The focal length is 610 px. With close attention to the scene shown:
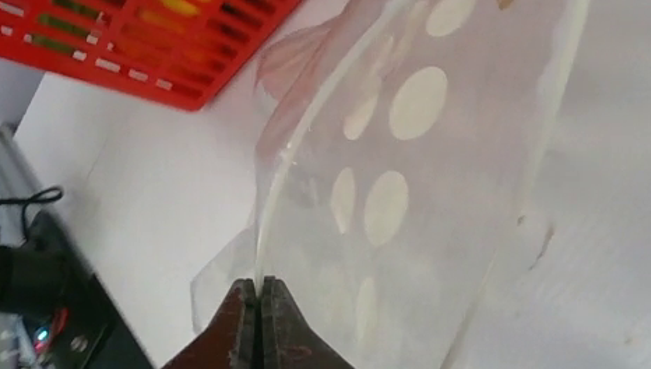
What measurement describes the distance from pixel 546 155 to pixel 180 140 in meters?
0.298

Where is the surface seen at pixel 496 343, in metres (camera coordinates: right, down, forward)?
(0.081, 0.077, 0.303)

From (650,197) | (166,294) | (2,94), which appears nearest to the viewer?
(650,197)

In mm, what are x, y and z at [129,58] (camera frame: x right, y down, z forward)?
(-139, -89, 413)

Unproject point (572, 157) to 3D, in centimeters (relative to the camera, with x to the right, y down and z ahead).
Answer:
(11.7, -1.3, 30.9)

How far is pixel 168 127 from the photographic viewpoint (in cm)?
51.5

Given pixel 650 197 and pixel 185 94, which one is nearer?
pixel 650 197

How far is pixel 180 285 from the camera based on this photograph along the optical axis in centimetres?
45.1

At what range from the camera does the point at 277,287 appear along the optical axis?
13.5 centimetres

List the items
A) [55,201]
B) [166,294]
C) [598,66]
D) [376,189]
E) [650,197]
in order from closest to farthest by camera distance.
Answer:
[650,197]
[598,66]
[376,189]
[166,294]
[55,201]

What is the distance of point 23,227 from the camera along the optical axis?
60.3 cm

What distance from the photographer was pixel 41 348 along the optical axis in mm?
525

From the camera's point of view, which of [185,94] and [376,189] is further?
[185,94]

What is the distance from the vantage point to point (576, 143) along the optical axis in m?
0.310

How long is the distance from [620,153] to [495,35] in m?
0.098

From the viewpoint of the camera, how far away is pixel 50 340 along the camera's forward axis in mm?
520

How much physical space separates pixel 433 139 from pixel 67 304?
363 mm

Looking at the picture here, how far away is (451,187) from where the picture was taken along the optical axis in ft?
1.122

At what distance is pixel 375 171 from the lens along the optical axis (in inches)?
14.85

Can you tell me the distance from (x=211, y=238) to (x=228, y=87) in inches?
4.84

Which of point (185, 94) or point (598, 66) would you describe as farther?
point (185, 94)

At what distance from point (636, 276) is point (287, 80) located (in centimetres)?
26.0

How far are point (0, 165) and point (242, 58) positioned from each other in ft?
1.376
